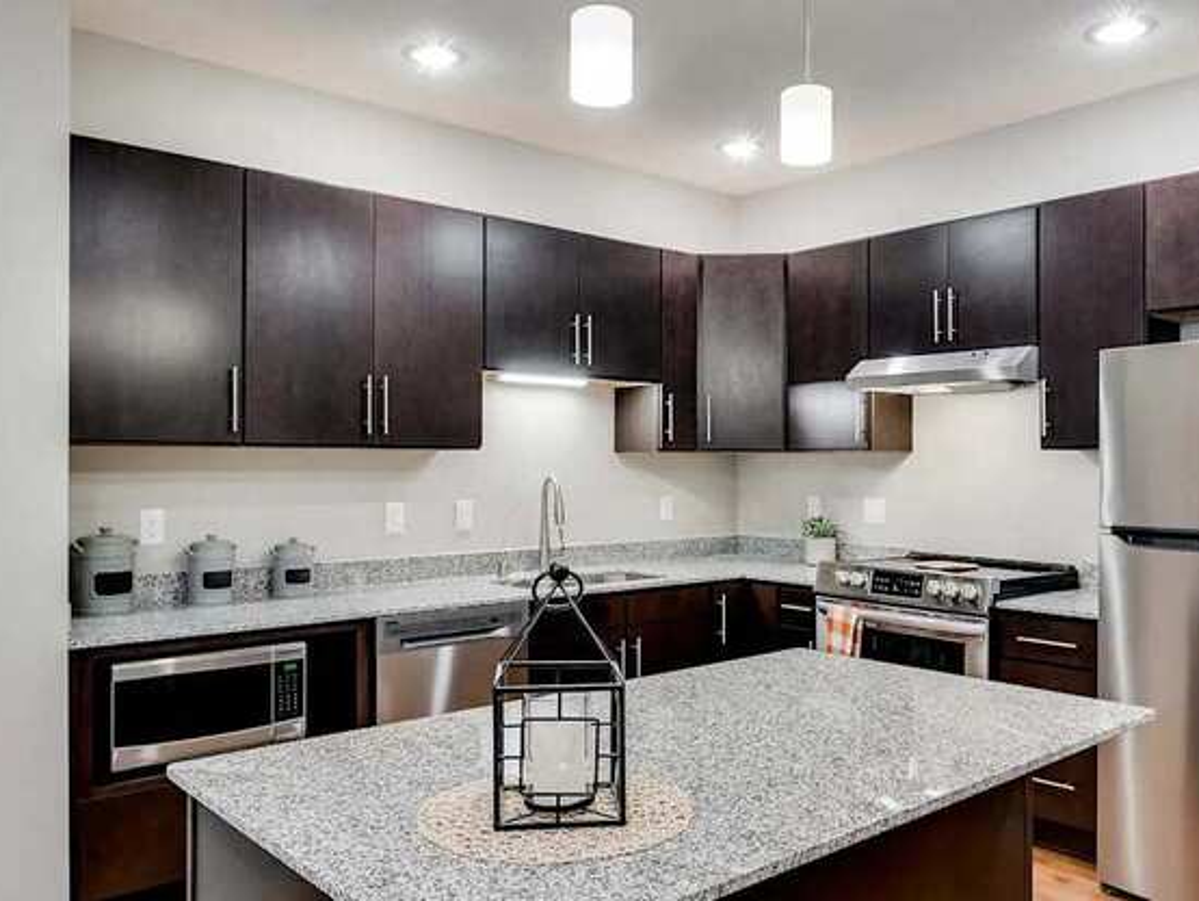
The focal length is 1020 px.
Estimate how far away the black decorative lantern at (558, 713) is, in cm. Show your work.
Edge pixels: (560, 562), (558, 827)
Real span ~ 36.9 cm
Span in pixels = sqrt((560 - 558)**2 + (827 - 562)**2) = 265 px
Depth = focal length * real span / span in pixels = 1020 * 36.9 / 265 = 142.0 cm
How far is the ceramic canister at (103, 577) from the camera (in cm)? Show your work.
Edge pixels: (103, 527), (103, 615)
Real span ~ 26.9 cm
Span in pixels = 615 - 527 = 88 px
Depth = focal length * real span / span in pixels = 1020 * 26.9 / 88 = 311.8 cm
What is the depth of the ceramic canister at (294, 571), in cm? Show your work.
Edge pixels: (291, 537), (291, 597)
Real span ~ 21.2 cm
Span in pixels = 597 - 537 = 60 px
Depth = focal length * real span / span in pixels = 1020 * 21.2 / 60 = 360.4 cm
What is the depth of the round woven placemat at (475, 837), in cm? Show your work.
Edge pixels: (416, 828), (694, 816)
Real span ~ 37.6 cm
Span in pixels = sqrt((694 - 416)**2 + (828 - 816)**2) = 278 px
Depth = focal length * real span / span in pixels = 1020 * 37.6 / 278 = 138.0 cm
